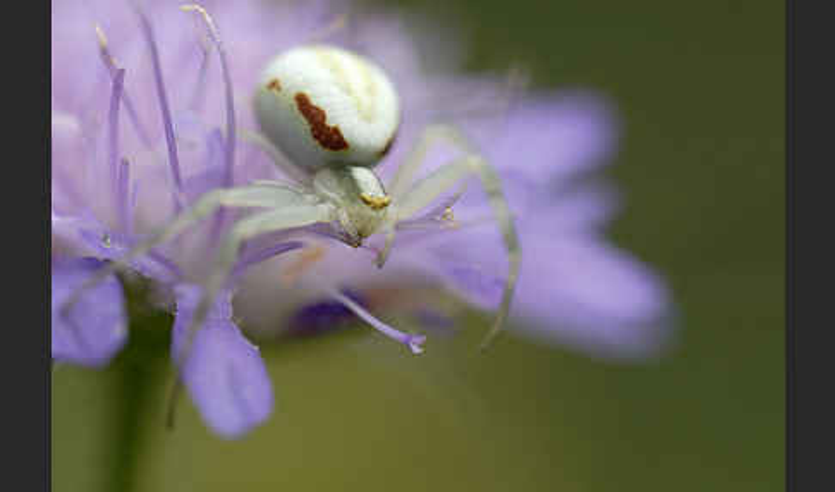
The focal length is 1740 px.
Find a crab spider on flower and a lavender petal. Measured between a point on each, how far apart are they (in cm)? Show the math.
Crab spider on flower: pixel (330, 174), depth ~ 6.8 cm
Lavender petal: pixel (222, 369), depth ~ 5.5 cm
Difference across the image ~ 0.7 cm
Depth difference = 6.8 - 5.5 = 1.3 cm
Straight-line distance = sqrt(difference across the image**2 + depth difference**2) = sqrt(0.7**2 + 1.3**2) = 1.5 cm
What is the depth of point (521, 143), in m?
0.082
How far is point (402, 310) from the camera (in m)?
0.070
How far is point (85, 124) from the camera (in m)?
0.065
